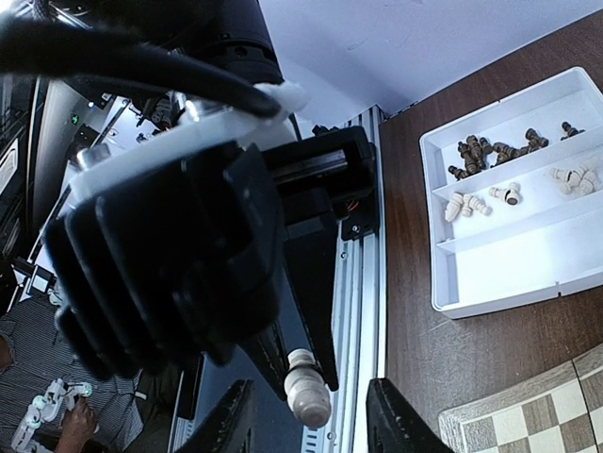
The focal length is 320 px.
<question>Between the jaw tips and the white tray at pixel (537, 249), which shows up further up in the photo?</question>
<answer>the white tray at pixel (537, 249)</answer>
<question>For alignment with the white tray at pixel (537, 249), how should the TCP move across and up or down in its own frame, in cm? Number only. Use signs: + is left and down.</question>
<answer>[-25, 5]</answer>
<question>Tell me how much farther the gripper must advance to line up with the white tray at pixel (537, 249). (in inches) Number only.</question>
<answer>7</answer>
